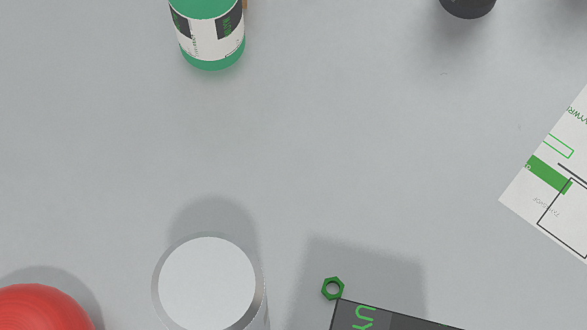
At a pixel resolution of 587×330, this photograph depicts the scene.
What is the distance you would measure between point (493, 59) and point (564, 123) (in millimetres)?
65

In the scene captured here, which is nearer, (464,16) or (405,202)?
(405,202)

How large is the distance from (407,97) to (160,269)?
24.5cm

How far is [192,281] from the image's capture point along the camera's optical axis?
1.270 ft

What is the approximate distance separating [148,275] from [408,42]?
237 mm

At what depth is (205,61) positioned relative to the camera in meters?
0.56

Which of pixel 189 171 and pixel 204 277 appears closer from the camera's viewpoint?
pixel 204 277

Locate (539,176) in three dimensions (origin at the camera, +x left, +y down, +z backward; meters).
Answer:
(-0.161, 0.007, -0.548)

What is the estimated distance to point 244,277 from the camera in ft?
1.27

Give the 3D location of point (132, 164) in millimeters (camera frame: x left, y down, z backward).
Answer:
(106, 0, -550)

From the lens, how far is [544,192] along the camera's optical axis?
1.785 feet

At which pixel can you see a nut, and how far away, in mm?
(335, 281), 517 mm

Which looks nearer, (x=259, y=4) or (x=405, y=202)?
(x=405, y=202)

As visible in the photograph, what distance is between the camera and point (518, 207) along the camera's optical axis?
54.0 centimetres

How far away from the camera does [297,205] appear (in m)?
0.54

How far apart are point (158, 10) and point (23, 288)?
0.740ft

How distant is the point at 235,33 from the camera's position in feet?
1.78

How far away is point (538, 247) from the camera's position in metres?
0.53
